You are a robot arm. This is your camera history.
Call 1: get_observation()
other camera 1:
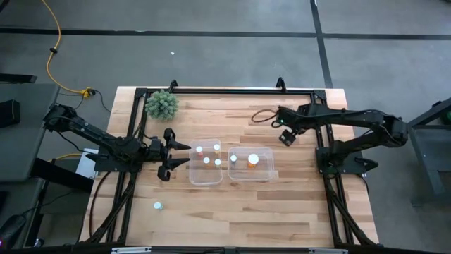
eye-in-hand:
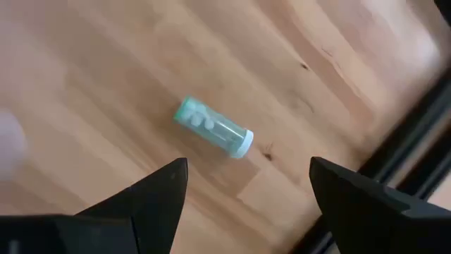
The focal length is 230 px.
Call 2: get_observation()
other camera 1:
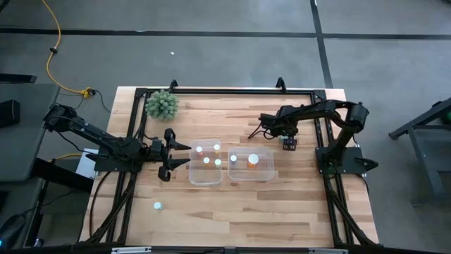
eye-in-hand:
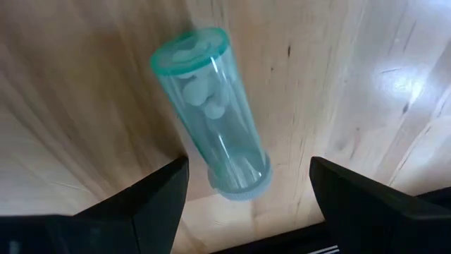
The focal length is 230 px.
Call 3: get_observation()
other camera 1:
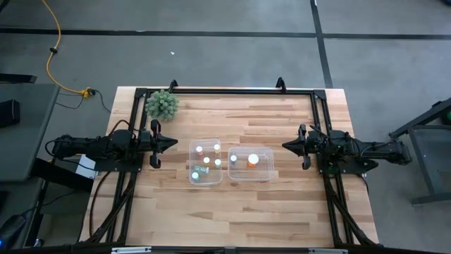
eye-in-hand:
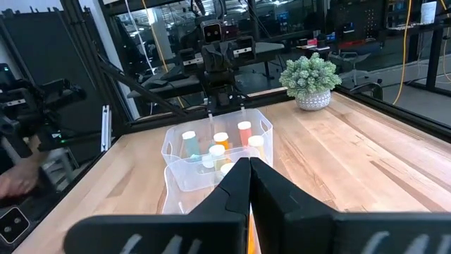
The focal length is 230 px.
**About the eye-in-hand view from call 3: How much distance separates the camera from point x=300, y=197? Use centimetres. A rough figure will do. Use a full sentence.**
From the lens, point x=300, y=197 is about 7 cm away.

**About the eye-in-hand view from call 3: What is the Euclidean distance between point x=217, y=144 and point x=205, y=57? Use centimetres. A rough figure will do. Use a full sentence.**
A straight line from point x=217, y=144 to point x=205, y=57 would be 24 cm long.

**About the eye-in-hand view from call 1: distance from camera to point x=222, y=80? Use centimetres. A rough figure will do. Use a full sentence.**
The picture puts point x=222, y=80 at a depth of 19 cm.

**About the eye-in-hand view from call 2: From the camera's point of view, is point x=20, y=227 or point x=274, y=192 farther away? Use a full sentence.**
Between point x=20, y=227 and point x=274, y=192, the one that lies farther from the camera is point x=274, y=192.

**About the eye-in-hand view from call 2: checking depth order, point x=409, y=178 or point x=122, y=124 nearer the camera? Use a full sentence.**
Between point x=409, y=178 and point x=122, y=124, the one more in the foreground is point x=122, y=124.

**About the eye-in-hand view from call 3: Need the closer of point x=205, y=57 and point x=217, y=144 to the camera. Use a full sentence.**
In the depth comparison of point x=205, y=57 and point x=217, y=144, the closer one is point x=217, y=144.

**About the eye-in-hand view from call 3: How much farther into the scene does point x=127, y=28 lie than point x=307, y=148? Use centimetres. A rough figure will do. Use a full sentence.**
The additional distance from the camera to point x=127, y=28, beyond point x=307, y=148, is 293 cm.

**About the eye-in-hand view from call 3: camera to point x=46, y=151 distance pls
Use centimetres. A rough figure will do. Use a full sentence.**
Looking through the camera, point x=46, y=151 is about 73 cm away.

